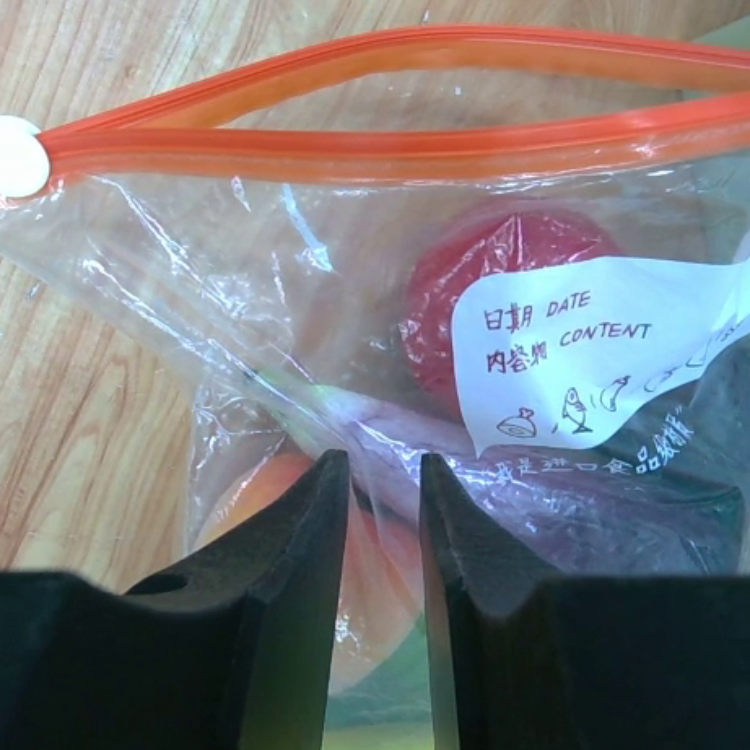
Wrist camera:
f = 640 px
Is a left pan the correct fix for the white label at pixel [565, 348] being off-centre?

No.

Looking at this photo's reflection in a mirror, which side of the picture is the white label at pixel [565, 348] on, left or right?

Left.

